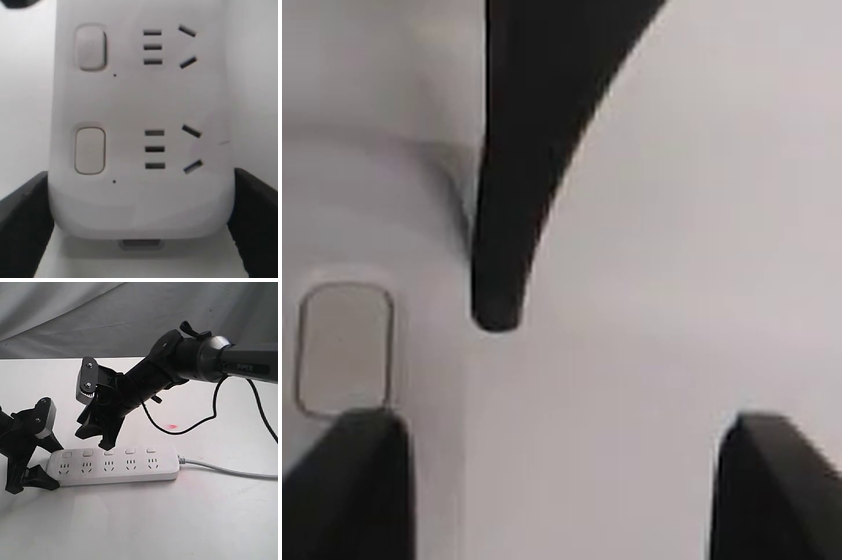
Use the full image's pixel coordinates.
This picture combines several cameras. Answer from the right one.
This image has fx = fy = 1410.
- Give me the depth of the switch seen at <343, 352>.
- approximately 0.182 m
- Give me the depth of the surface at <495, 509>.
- approximately 0.202 m
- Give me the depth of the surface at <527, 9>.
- approximately 0.154 m
